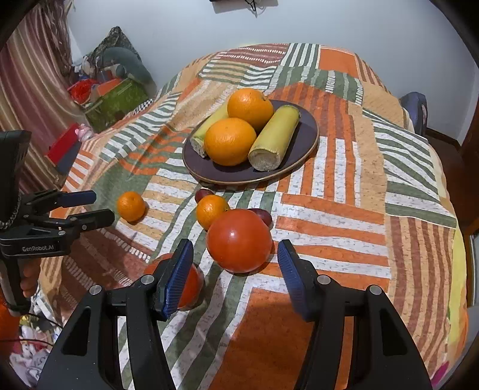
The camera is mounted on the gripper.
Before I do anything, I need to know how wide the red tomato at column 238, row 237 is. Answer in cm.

About 4.6 cm

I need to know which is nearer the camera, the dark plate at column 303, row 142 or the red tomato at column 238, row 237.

The red tomato

